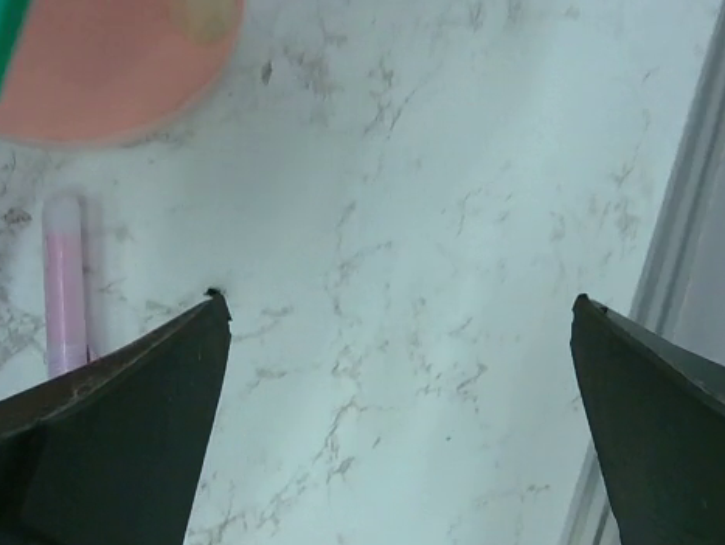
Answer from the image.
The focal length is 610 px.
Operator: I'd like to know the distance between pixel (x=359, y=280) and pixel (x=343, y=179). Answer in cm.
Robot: Approx. 6.0 cm.
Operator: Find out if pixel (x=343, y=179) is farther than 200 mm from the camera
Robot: Yes.
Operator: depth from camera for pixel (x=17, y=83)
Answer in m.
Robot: Approx. 0.294 m.
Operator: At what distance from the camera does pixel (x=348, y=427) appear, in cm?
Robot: Approx. 34.9 cm.
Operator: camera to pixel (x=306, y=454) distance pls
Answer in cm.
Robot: Approx. 34.3 cm.
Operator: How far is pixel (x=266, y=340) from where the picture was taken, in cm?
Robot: Approx. 34.1 cm.
